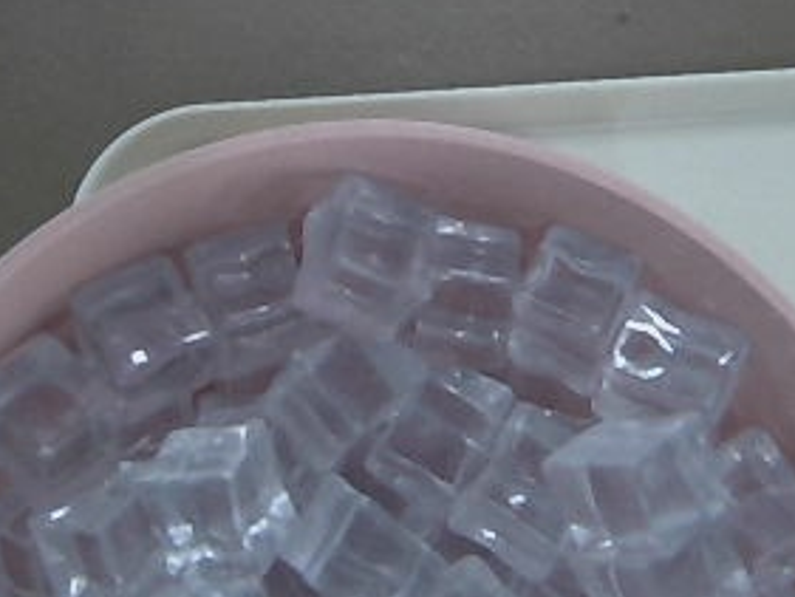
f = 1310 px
### Using clock directions with 12 straight ahead, is the ice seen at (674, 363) nearer 3 o'clock or 9 o'clock for someone in front of the camera facing it?
9 o'clock

### After a pan to centre the ice that goes twice as far as needed, on which side of centre does the ice end up, right or left?
left

